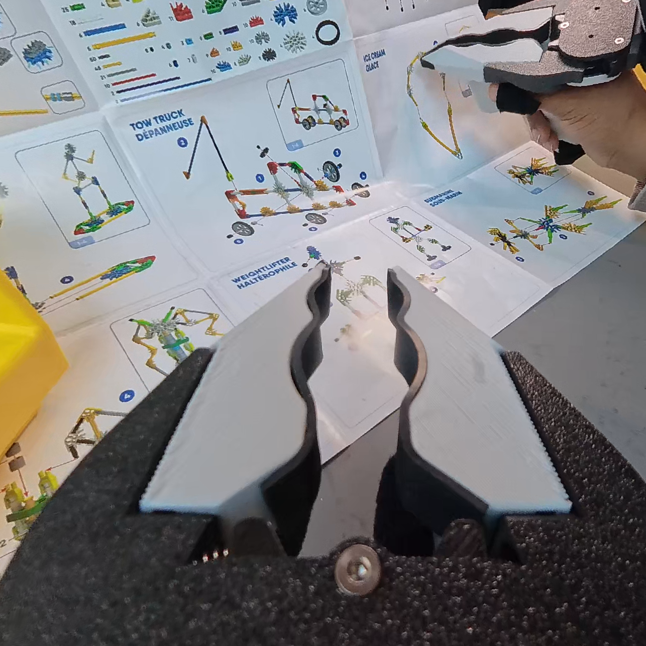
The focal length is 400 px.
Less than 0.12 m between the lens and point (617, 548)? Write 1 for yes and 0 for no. 1
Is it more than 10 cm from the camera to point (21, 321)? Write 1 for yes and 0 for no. 1
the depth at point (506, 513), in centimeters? Roughly 6.1 cm.
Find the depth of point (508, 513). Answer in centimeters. 6.1 cm or so.
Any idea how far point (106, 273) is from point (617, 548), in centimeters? Around 28.4 cm, point to point.
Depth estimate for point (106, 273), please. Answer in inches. Roughly 10.6 in from the viewpoint.
